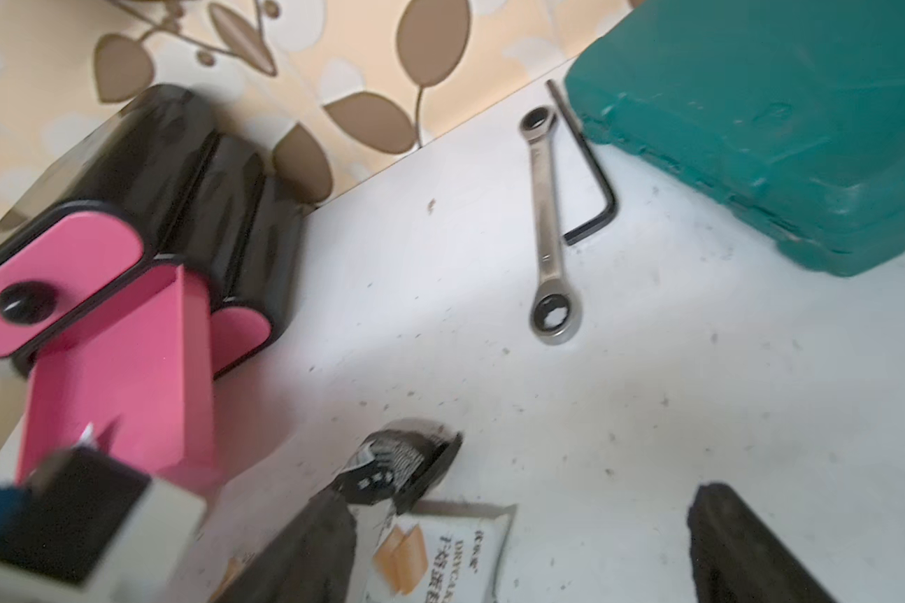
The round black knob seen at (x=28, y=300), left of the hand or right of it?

left

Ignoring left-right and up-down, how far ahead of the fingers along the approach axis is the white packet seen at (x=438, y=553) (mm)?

92

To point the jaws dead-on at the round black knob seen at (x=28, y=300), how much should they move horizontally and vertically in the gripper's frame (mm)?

361 left / 96 down

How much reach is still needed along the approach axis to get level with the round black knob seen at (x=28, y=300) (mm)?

231

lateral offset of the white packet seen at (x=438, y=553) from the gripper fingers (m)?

0.040 left

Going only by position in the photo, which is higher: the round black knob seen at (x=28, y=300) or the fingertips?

the round black knob seen at (x=28, y=300)

